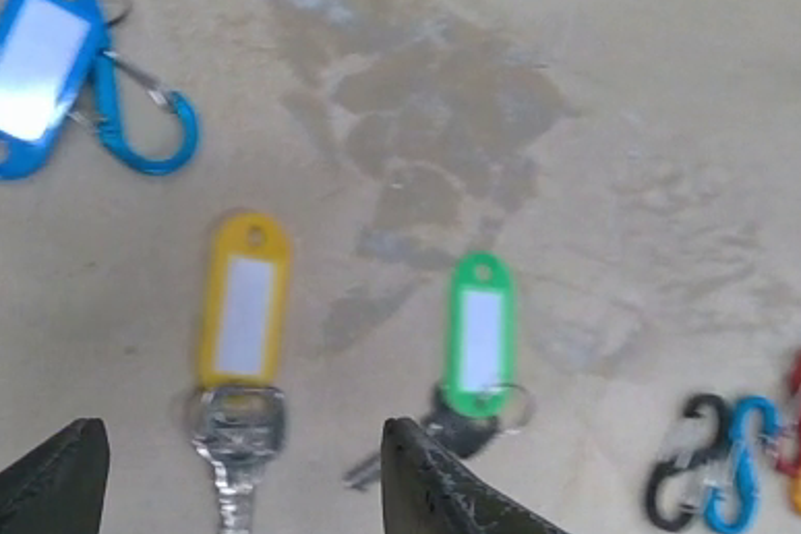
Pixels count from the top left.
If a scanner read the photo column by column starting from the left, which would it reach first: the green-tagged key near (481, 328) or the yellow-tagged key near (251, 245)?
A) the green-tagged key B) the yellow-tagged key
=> B
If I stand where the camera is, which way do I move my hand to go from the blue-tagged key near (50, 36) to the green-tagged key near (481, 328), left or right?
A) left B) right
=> B
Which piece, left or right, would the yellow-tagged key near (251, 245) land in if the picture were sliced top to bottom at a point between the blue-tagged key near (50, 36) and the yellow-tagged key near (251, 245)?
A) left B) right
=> B
